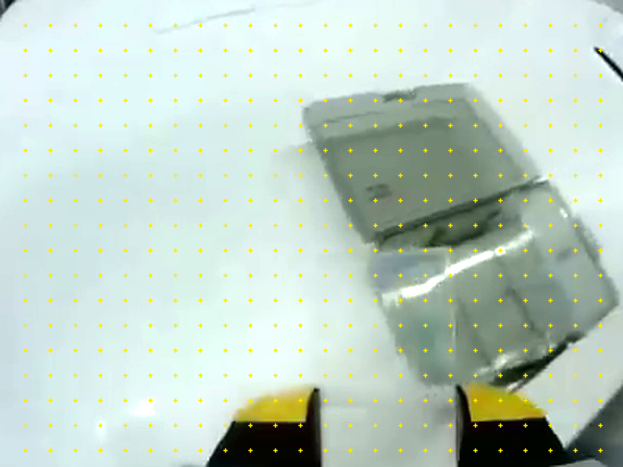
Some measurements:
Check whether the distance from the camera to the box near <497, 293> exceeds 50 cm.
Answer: No.
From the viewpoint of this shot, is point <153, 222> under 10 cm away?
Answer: No.
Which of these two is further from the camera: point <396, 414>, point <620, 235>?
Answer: point <620, 235>
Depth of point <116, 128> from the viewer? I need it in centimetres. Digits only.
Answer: 28.9
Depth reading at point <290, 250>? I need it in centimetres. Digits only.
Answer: 24.0
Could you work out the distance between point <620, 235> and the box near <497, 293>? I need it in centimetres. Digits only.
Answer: 19.3
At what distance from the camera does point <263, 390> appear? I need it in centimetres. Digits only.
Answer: 19.7
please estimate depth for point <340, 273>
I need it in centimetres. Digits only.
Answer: 23.4
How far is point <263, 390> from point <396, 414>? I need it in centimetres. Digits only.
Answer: 8.3
